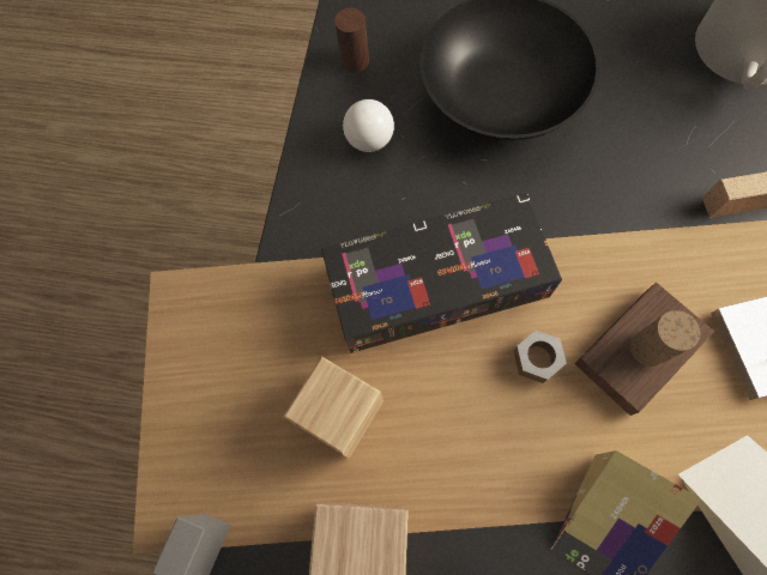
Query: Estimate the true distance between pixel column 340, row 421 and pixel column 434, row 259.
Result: about 134 mm
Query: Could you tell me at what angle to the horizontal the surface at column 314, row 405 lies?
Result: about 0°
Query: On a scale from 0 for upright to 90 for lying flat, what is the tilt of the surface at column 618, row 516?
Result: about 58°
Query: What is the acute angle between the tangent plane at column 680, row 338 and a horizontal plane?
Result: about 0°
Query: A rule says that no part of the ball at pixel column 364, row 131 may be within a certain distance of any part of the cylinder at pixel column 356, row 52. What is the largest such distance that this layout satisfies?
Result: about 53 mm
